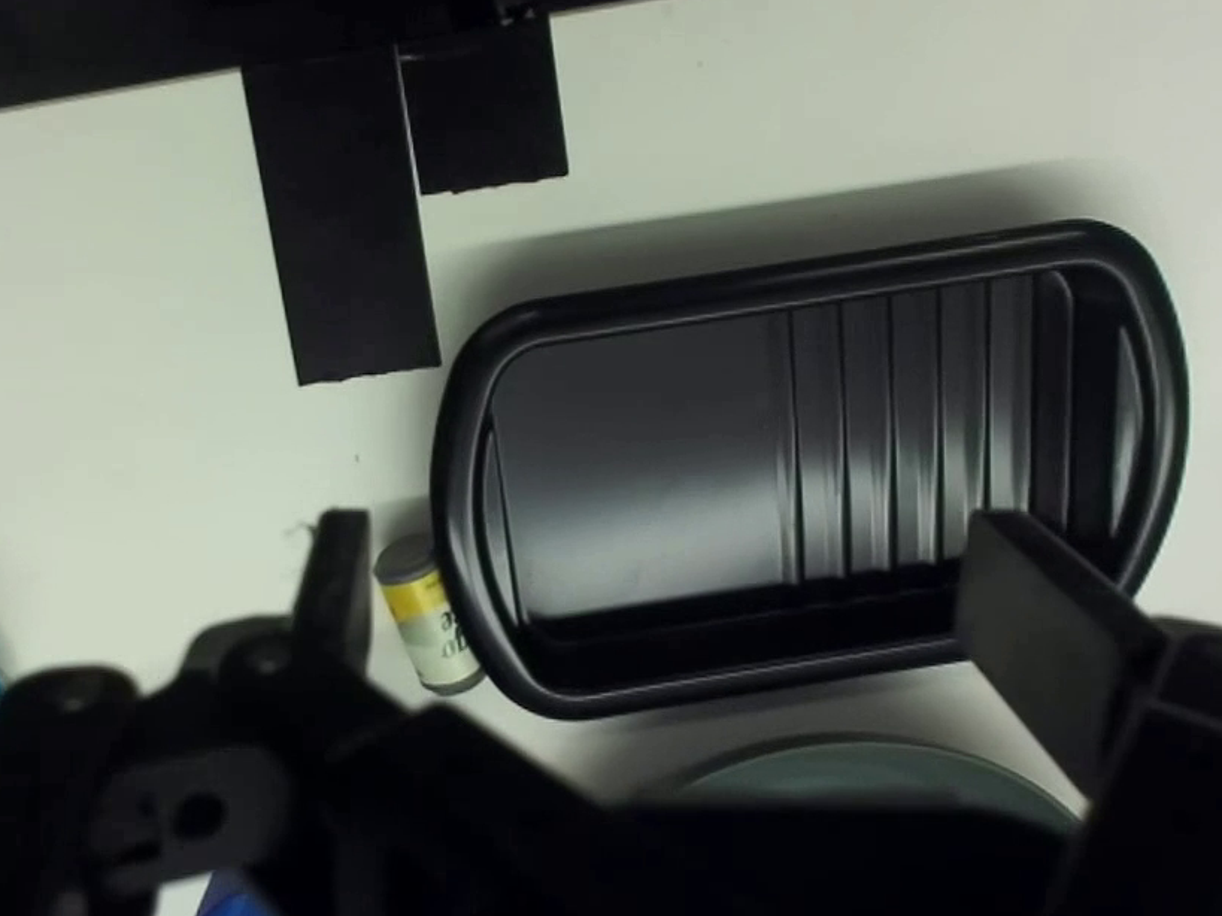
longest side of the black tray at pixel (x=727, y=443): 0.254 m
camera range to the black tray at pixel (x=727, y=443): 0.390 m
